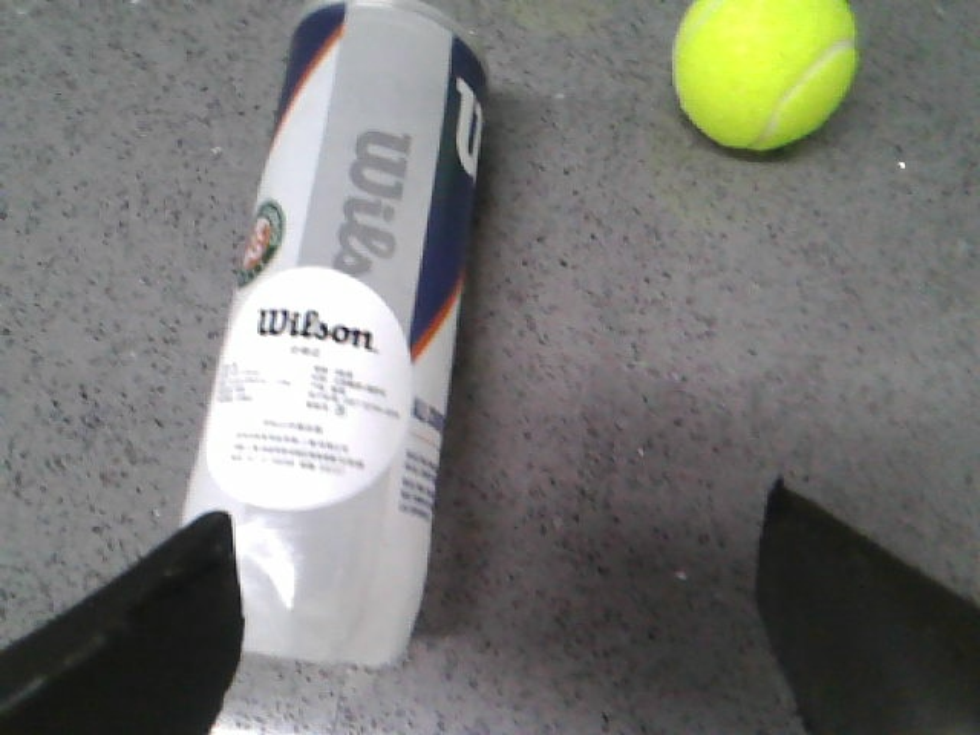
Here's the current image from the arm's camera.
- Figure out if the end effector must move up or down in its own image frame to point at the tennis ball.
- up
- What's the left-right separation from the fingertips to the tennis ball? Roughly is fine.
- right 10 centimetres
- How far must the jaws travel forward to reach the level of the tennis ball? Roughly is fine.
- 20 centimetres
